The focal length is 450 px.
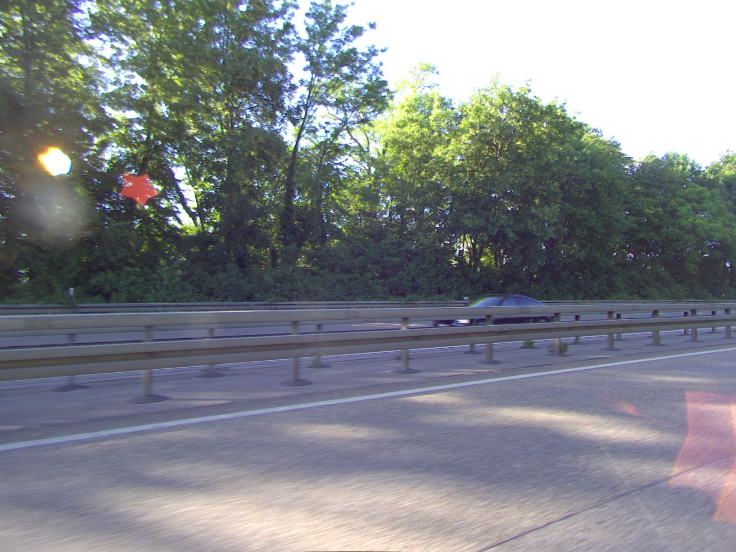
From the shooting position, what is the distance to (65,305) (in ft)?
54.0

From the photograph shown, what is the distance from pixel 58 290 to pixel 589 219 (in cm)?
3167

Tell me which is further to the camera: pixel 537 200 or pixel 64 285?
pixel 537 200

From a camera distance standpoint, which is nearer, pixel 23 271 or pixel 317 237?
pixel 23 271

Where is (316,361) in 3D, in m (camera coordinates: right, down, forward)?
(-0.99, 1.56, 8.55)

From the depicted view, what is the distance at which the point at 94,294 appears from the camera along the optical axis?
20.0 meters

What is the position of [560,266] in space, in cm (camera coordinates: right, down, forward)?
(1455, -67, 3459)

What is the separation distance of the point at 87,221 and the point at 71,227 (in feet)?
2.04

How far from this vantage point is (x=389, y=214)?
3640cm

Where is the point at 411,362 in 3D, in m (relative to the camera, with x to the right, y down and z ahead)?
(0.81, 1.57, 8.63)

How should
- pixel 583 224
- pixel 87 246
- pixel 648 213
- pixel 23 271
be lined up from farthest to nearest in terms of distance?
1. pixel 648 213
2. pixel 583 224
3. pixel 23 271
4. pixel 87 246

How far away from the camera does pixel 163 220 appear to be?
26.9 meters

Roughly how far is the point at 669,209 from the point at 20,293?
1940 inches

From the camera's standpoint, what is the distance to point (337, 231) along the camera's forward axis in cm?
2946

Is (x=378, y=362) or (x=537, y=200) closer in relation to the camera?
(x=378, y=362)

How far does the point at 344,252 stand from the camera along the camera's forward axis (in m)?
26.5

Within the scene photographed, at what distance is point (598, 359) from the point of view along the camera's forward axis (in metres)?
8.40

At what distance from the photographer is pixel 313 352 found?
252 inches

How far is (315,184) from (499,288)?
569 inches

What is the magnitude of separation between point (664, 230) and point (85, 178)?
139 ft

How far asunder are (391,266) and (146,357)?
23.6 meters

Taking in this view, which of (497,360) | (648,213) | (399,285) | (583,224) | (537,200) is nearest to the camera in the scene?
(497,360)

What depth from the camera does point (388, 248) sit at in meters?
28.1
